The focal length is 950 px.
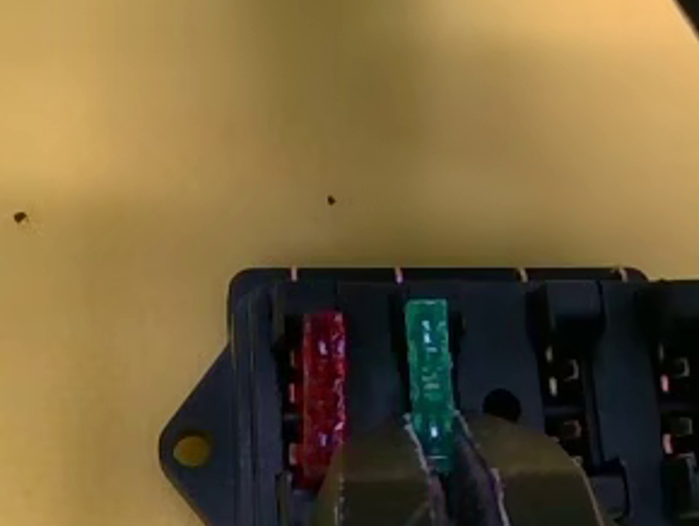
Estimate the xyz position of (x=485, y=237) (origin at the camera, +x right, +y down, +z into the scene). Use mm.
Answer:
(21, -4, 152)

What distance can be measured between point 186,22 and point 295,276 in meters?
0.049

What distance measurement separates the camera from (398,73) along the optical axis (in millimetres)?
161

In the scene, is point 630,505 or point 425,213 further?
point 425,213

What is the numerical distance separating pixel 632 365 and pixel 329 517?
6.9cm

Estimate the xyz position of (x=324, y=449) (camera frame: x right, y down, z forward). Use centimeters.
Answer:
(-0.3, 2.3, 11.7)

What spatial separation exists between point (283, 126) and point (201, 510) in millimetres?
62

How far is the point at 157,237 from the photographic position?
143 mm

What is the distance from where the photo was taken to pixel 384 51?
16.2 cm

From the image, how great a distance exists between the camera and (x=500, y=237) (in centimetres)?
15.3

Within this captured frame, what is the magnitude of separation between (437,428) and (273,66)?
0.076 m

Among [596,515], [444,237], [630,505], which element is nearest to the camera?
[596,515]

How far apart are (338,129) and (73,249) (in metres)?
0.045

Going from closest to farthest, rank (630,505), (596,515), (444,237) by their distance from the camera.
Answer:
(596,515)
(630,505)
(444,237)

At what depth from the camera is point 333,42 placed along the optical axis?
160 mm

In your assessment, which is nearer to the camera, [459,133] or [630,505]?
[630,505]

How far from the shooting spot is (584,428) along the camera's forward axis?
12.4 cm

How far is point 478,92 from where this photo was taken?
162 millimetres

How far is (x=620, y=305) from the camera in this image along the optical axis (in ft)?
0.428

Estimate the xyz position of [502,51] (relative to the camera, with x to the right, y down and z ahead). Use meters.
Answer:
(0.026, -0.035, 0.166)

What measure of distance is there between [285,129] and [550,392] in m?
0.059

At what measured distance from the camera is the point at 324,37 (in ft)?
0.526
